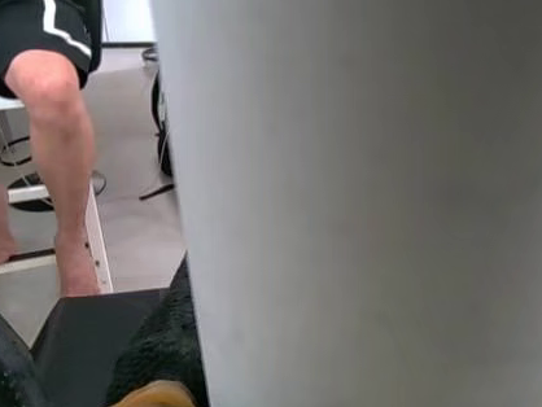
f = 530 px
The person at (x=12, y=27) nearer to the lens than the wide white table leg at (x=435, y=180)? Reply YES or NO.
NO
Check: the surface at (x=540, y=316) nearer than 0.1 m to camera? Reply YES or NO.
YES
I'd like the distance from the camera to the surface at (x=437, y=357).
around 0.054 m
Where along the depth axis is the surface at (x=197, y=58), counting from the camera?
around 0.051 m
Which of these two is further from the camera: the surface at (x=416, y=393), the surface at (x=73, y=263)?
the surface at (x=73, y=263)
Compute the depth difference, the surface at (x=73, y=109) minus the surface at (x=372, y=148).
around 0.919 m
Please determine how far apart the wide white table leg at (x=435, y=180) and the person at (x=12, y=27) are.
around 1.107 m
